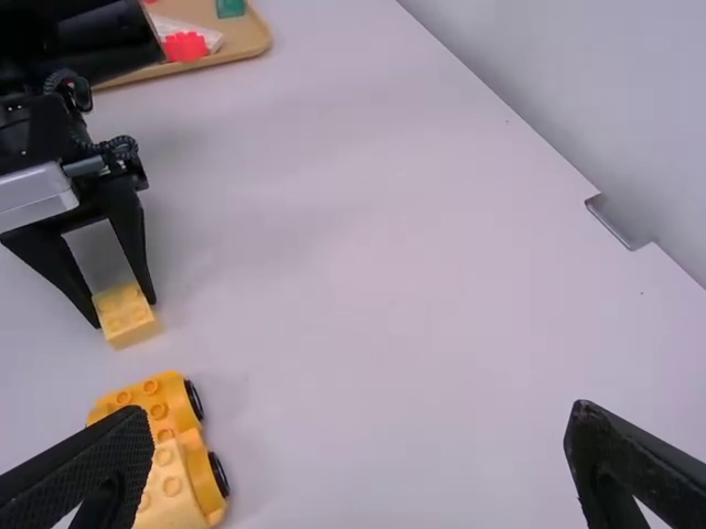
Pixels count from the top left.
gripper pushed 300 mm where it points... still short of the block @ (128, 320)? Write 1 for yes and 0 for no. 0
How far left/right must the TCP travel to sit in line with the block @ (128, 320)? 152 mm to the left.
